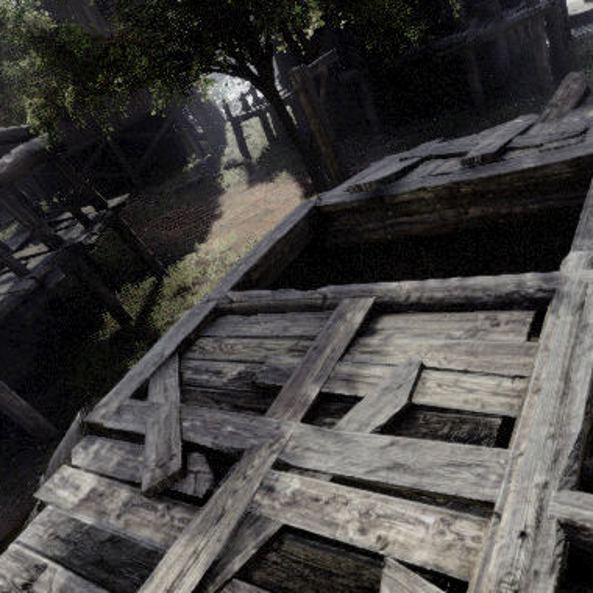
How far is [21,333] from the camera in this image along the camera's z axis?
48.9ft

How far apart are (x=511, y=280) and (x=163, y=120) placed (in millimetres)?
28927

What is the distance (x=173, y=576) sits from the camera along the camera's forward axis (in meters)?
3.34

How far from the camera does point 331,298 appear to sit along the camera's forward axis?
5467mm

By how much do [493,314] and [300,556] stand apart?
100 inches

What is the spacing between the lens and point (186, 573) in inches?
131

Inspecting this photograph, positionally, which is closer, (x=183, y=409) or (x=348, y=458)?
(x=348, y=458)

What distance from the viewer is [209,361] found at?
19.0ft

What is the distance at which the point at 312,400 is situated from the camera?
166 inches

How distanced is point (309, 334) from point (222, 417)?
1.25m

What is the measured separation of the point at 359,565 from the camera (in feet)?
9.54

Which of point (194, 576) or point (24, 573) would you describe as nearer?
point (194, 576)

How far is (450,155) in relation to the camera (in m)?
7.69

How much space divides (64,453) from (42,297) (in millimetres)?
6882

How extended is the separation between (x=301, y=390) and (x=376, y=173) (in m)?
5.18

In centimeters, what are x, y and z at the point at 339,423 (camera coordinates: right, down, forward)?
(35, 102, 388)

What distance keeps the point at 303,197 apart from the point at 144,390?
13992 millimetres

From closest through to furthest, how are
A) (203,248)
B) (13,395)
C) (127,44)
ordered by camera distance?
(13,395)
(127,44)
(203,248)

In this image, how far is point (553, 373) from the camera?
3238mm

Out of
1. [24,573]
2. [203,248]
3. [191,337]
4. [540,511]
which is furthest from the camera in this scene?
[203,248]

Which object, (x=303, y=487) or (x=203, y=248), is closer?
(x=303, y=487)

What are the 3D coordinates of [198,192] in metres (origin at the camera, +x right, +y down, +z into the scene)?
(-4.32, -4.66, 24.31)

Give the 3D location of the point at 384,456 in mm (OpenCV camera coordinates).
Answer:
(625, 1126, 3364)
